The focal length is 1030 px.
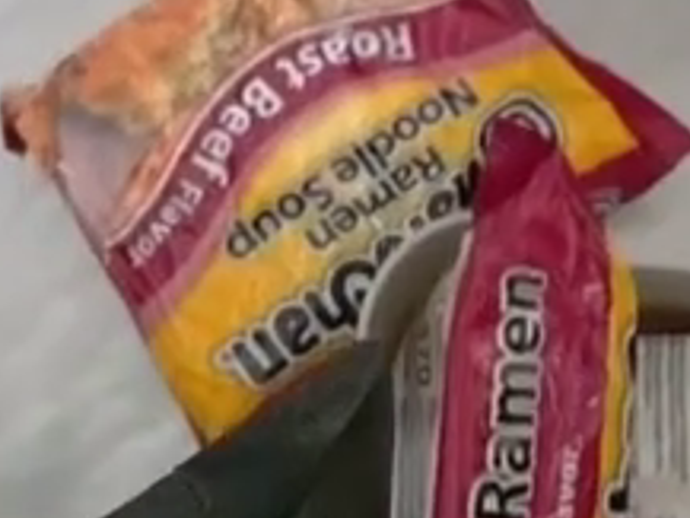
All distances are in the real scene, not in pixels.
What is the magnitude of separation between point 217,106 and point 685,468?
135 mm

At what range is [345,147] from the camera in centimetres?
24.6

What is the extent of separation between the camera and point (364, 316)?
24.4 centimetres

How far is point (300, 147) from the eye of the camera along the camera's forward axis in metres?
0.24

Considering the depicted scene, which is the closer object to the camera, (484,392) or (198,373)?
(484,392)

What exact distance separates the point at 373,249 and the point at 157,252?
5.0cm

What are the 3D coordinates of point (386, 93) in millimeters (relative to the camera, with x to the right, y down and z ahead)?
(11, -40, 247)

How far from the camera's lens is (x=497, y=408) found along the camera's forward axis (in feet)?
0.49

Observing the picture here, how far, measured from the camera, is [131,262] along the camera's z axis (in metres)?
0.25

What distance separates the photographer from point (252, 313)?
0.24 metres

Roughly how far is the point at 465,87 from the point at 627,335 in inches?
4.19

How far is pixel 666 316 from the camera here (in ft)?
0.75

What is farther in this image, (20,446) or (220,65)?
(20,446)

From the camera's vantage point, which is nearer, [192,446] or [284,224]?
[284,224]

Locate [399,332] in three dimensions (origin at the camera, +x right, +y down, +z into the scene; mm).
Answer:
(14, 17, 247)

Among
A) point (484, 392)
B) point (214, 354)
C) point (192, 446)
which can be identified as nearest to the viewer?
point (484, 392)

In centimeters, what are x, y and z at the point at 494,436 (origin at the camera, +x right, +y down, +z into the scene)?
(2.2, 2.6, 14.9)

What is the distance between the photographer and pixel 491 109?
0.24m

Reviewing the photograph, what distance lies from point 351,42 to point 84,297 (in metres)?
0.09

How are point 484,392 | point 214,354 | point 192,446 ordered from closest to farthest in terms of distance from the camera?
point 484,392, point 214,354, point 192,446

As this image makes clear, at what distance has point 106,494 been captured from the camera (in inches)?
10.43

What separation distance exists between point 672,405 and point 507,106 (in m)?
0.08

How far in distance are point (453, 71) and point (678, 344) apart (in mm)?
84
